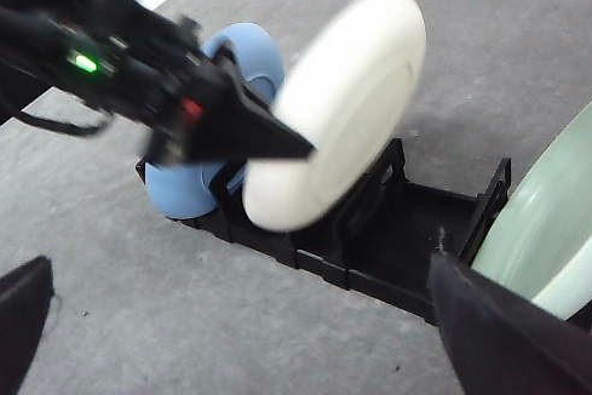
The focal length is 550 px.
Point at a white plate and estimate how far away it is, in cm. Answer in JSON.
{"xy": [345, 95], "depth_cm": 31.9}
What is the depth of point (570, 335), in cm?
8.7
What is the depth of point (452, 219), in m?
0.463
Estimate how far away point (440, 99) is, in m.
0.593
